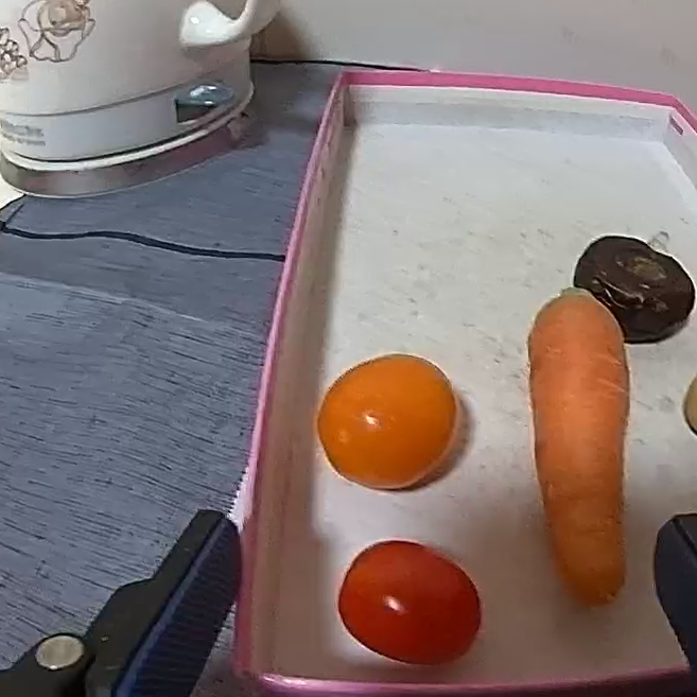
If one person said the carrot at pixel [578, 365] is left of the white kettle at pixel [112, 54] and another said the white kettle at pixel [112, 54] is left of the carrot at pixel [578, 365], which claim would be right, the second claim or the first claim?
the second claim
In photo terms, if a rope tied to the pink-rimmed white tray at pixel [454, 197] is pulled leftwards, does the pink-rimmed white tray at pixel [454, 197] move toward the centre or away from the centre?
toward the centre
